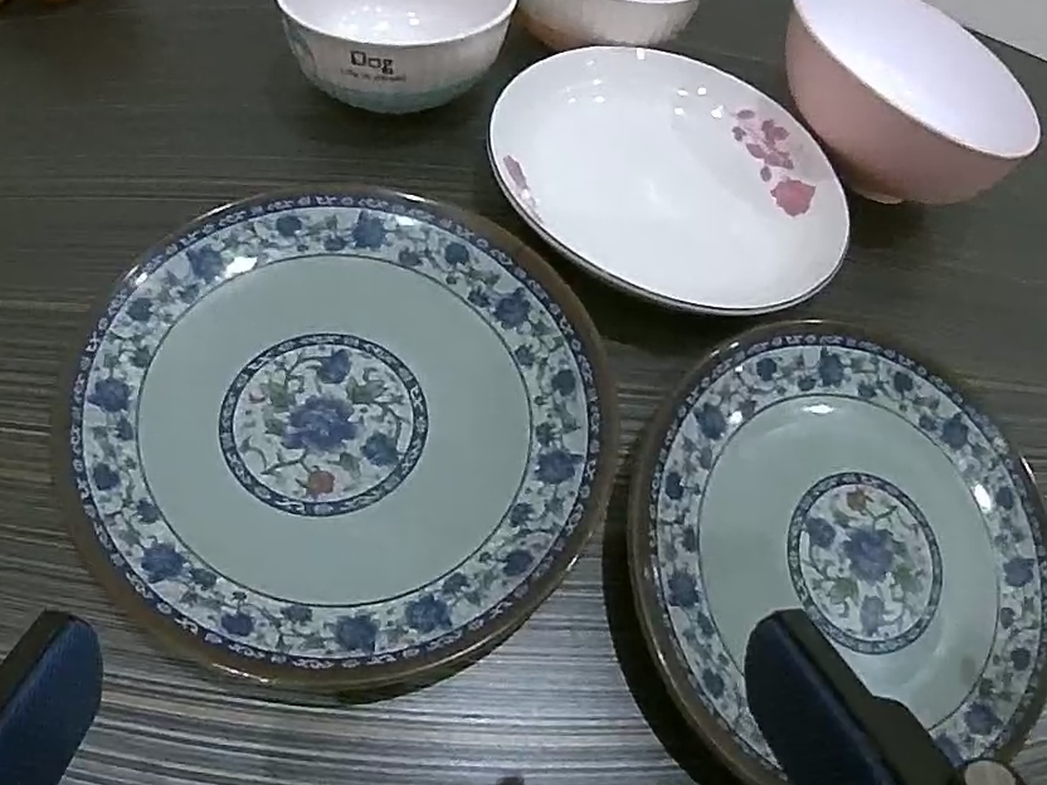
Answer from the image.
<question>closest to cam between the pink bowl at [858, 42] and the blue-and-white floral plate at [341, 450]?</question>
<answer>blue-and-white floral plate</answer>
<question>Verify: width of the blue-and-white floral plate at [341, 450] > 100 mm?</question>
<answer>yes</answer>
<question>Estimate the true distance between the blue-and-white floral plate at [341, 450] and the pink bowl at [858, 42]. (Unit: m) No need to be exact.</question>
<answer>0.37</answer>
